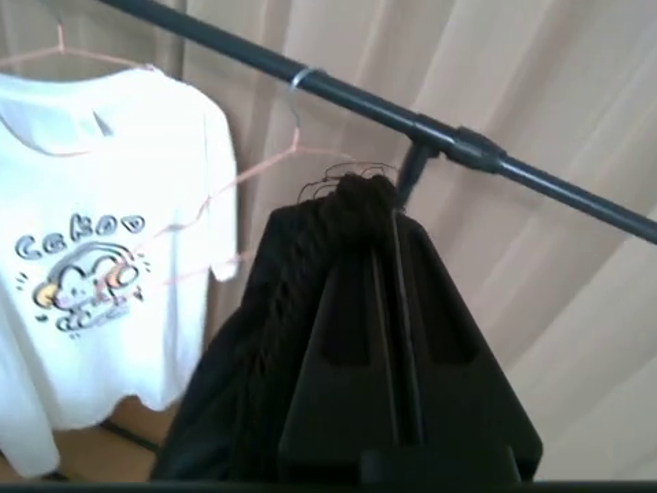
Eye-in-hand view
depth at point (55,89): 515 millimetres
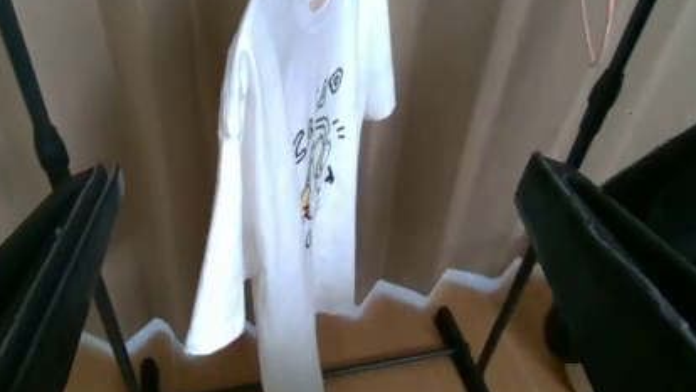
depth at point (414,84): 1083 millimetres
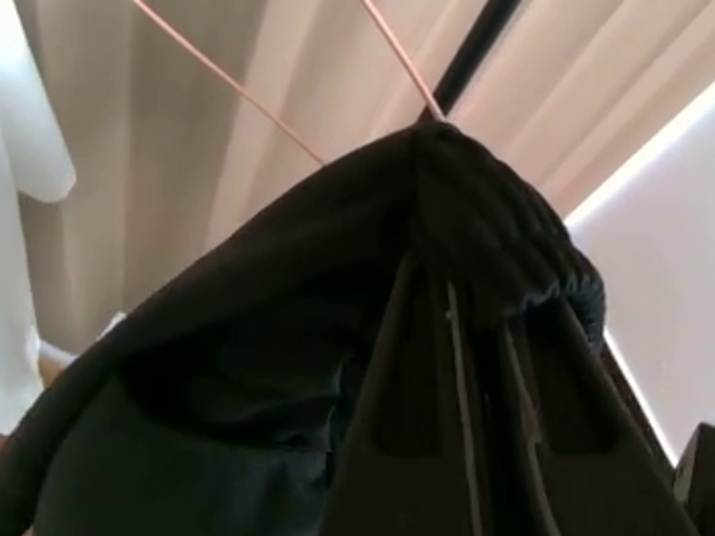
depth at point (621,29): 1013 millimetres
